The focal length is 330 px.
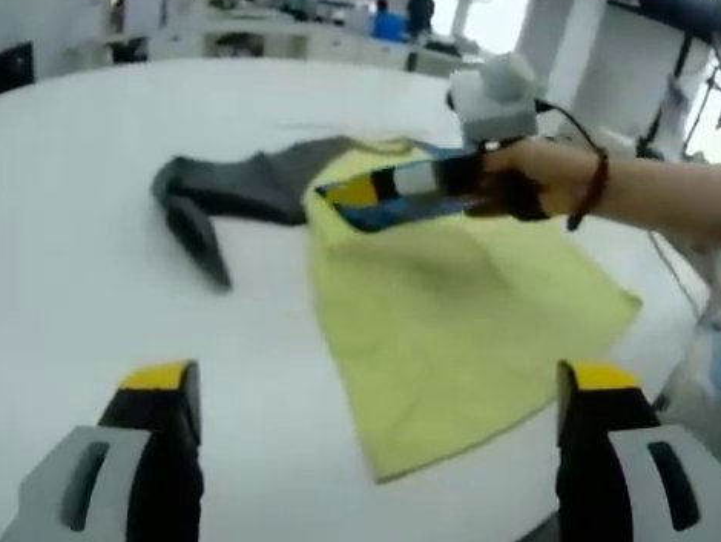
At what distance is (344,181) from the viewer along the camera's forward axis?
0.282 metres

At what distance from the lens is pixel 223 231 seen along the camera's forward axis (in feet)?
0.947

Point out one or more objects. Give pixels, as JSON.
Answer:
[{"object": "white table", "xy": [26, 264]}]

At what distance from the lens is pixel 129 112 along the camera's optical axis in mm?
446

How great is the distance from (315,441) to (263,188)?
0.256 m

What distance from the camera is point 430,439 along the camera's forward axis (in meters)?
0.187

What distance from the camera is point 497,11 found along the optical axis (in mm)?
3565

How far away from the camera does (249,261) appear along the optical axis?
0.270m

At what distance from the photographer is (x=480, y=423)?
0.200 metres

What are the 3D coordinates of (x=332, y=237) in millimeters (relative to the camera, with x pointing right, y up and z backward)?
(-27, 32, -309)

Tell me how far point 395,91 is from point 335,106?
11.40 inches

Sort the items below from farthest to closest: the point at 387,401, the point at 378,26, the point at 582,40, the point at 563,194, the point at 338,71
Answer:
1. the point at 582,40
2. the point at 378,26
3. the point at 338,71
4. the point at 563,194
5. the point at 387,401

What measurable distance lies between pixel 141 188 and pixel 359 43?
228.0 cm

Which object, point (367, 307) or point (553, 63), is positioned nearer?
point (367, 307)

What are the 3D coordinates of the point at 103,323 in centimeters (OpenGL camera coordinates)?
(-19.5, -4.6, -19.0)

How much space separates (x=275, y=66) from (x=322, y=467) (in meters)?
0.968

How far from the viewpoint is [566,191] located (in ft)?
0.735

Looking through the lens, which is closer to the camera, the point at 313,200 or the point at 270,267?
the point at 270,267
